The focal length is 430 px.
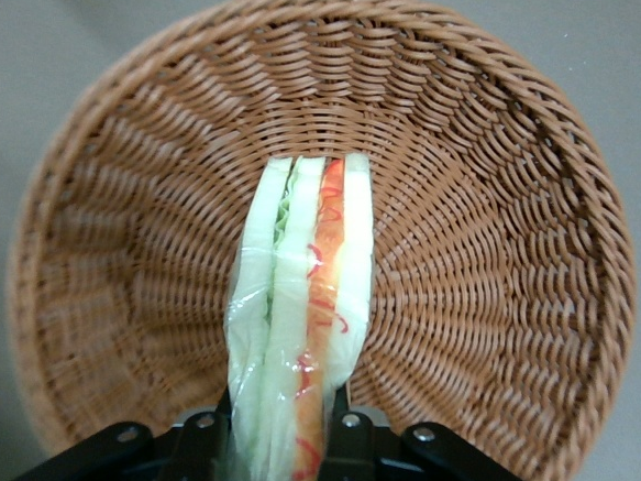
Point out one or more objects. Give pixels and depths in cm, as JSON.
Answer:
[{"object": "sandwich", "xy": [299, 334], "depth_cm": 15.0}, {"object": "basket", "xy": [496, 201], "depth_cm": 23.8}]

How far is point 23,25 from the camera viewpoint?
0.237m

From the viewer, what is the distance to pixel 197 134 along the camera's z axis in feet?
0.753

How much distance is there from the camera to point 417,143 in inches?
9.27

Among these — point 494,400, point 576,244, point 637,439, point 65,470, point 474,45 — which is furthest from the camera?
point 637,439

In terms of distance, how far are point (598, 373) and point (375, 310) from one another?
4.44 inches

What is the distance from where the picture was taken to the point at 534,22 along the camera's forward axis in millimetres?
246

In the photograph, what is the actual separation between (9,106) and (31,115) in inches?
0.49

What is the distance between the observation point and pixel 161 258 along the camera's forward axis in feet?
0.772

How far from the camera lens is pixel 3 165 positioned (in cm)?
24.2

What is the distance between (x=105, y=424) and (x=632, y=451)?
0.317 meters

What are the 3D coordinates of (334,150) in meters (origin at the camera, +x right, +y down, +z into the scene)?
(0.008, -0.049, 0.233)

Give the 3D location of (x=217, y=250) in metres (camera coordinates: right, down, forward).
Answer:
(-0.057, 0.006, 0.236)

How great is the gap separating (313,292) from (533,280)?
0.140 metres

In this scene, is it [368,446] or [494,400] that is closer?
[368,446]

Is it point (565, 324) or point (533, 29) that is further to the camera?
point (533, 29)

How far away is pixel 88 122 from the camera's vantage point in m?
0.190

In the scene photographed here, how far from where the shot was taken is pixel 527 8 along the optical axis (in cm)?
24.6
